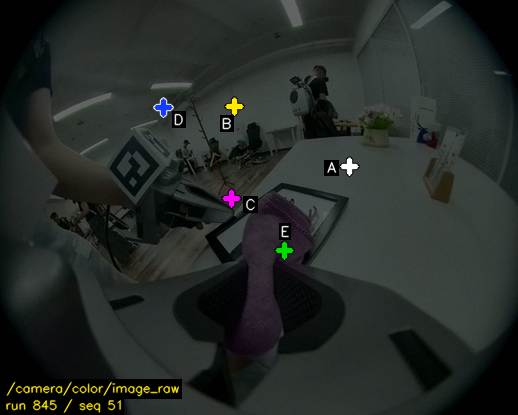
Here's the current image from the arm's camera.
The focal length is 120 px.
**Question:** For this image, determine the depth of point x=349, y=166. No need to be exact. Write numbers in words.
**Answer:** Thirty centimetres

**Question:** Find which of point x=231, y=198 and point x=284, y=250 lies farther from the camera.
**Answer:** Point x=231, y=198

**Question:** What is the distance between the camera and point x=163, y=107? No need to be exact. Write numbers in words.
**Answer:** Three hundred fifty-two centimetres

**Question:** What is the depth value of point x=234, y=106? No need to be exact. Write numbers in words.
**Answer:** Three hundred seventy-one centimetres

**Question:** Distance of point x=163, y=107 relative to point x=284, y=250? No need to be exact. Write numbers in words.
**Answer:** Six hundred seventy-nine centimetres

